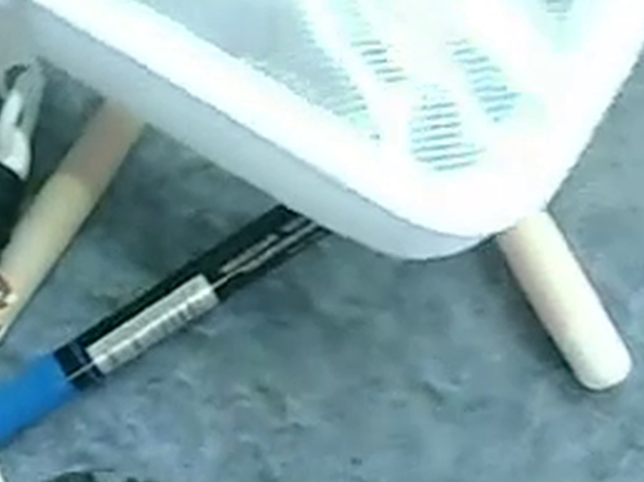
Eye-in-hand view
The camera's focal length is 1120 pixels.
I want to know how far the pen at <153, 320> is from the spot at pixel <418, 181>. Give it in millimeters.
approximately 61mm
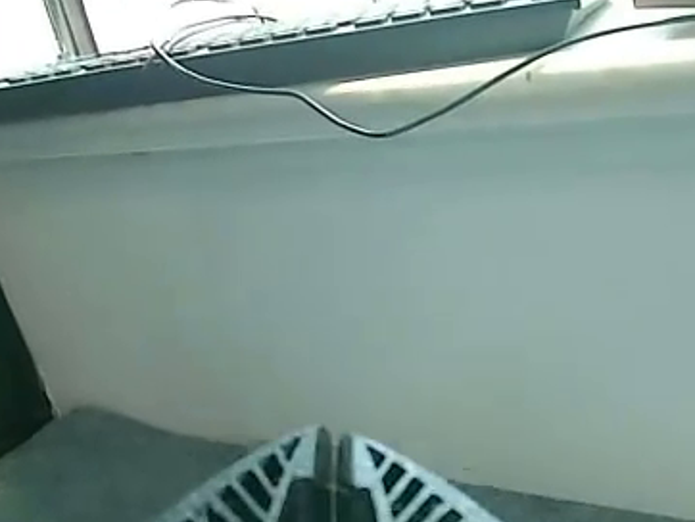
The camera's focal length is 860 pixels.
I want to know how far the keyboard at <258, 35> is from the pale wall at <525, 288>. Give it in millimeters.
approximately 196mm
